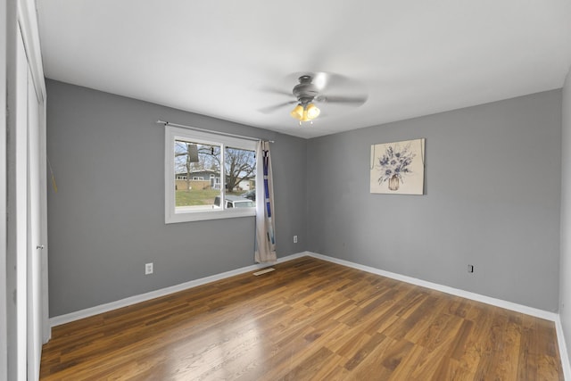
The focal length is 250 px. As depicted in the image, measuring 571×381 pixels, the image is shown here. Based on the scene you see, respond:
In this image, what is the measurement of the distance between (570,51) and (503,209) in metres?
1.60

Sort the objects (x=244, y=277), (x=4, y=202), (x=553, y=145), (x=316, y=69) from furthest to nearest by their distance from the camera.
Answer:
(x=244, y=277), (x=553, y=145), (x=316, y=69), (x=4, y=202)

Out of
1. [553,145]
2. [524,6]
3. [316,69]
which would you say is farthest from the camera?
[553,145]

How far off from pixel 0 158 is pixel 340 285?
3.39 m

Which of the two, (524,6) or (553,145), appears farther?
(553,145)

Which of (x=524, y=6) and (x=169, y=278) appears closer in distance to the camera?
(x=524, y=6)

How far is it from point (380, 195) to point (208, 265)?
270 cm

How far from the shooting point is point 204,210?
11.4 feet

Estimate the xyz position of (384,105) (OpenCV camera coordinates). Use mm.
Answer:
(1163, -1000, 2994)

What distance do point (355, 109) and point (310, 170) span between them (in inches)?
74.5

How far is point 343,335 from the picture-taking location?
226 centimetres

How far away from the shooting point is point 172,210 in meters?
3.13

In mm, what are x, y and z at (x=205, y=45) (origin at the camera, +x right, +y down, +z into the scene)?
(-564, -1020, 1792)

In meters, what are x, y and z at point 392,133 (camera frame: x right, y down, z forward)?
(1.56, -0.83, 3.71)

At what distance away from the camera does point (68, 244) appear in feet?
7.98

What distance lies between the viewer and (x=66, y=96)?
7.91 ft

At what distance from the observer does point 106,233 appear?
2.65 metres

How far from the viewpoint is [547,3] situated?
135 cm

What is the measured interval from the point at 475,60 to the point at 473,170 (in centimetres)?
151

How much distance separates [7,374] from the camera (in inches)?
32.9

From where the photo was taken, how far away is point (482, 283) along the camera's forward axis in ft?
9.66

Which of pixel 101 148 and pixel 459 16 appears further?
pixel 101 148

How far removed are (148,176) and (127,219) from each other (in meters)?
0.54
